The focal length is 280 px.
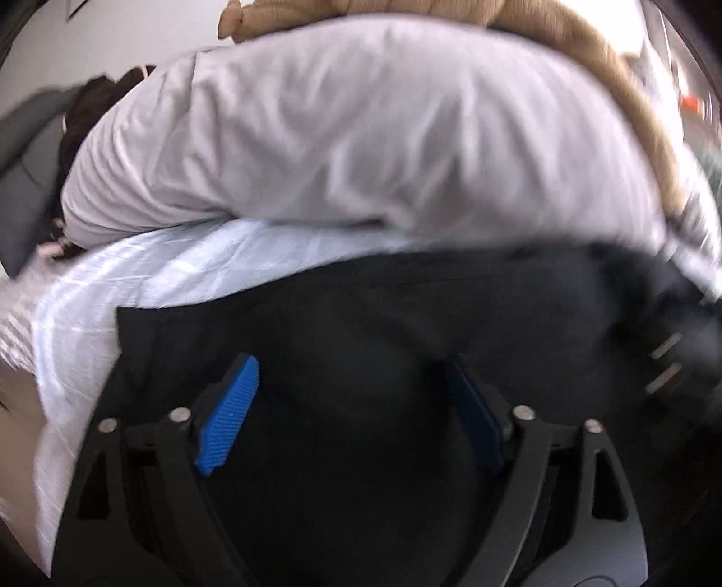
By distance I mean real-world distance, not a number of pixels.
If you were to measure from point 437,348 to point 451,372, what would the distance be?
0.069 feet

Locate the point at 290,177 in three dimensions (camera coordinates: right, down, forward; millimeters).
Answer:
(-47, -85, 198)

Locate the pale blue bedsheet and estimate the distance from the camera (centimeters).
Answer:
(172, 271), 20.0 centimeters

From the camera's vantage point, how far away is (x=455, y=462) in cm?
9.6

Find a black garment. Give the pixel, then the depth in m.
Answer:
(406, 316), 0.148 m

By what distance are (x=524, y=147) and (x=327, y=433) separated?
22.5cm

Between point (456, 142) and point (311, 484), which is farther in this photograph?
point (456, 142)

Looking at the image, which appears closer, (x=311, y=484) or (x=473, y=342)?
(x=311, y=484)

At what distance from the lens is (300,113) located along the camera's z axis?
0.574 feet

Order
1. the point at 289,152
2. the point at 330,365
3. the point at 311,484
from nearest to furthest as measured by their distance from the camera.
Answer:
the point at 311,484, the point at 330,365, the point at 289,152

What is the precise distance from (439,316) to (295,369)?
82mm

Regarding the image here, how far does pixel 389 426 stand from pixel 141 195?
31.1cm

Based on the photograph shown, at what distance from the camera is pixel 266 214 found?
23.3cm

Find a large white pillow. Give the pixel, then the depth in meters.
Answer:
(361, 136), 0.176 meters

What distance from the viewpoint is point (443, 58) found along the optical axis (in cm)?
15.1

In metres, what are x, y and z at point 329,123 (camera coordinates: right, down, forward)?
(-0.016, -0.119, 0.175)

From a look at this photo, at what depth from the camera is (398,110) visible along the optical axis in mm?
165

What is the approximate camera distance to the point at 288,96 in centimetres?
17.2

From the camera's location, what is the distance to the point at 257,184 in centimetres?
20.7

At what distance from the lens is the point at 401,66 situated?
0.16 m
